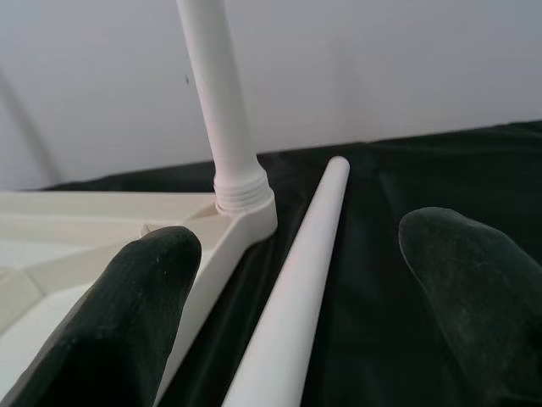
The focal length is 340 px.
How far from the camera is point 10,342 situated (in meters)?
0.244

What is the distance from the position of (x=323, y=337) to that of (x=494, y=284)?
0.503 ft

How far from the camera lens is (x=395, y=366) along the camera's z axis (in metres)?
0.178

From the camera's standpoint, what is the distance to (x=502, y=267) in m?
0.065

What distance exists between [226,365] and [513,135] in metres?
0.493

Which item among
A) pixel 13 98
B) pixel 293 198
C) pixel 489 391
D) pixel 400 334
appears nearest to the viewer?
pixel 489 391

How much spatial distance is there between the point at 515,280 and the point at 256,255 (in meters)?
0.243

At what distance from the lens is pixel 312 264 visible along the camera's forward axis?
0.776ft

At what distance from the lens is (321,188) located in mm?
360

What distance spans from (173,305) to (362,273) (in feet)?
0.645

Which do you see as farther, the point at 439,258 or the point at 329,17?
the point at 329,17

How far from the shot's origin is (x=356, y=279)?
0.810ft

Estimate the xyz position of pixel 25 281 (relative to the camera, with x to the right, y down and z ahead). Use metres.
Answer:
(-0.208, 0.070, 0.281)

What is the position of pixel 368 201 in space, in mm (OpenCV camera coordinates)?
(101, 4, 367)

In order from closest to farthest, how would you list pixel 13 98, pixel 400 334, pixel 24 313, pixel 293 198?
1. pixel 400 334
2. pixel 24 313
3. pixel 293 198
4. pixel 13 98

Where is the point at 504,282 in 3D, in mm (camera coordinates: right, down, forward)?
(42, 16, 63)

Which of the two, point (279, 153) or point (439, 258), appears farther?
point (279, 153)

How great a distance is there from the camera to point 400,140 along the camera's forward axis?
0.499 metres

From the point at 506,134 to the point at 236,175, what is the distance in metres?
0.406

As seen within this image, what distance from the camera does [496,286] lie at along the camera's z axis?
6.4 centimetres

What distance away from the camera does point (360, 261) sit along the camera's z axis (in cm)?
26.6

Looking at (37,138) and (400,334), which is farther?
(37,138)

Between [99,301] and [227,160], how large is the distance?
9.47 inches
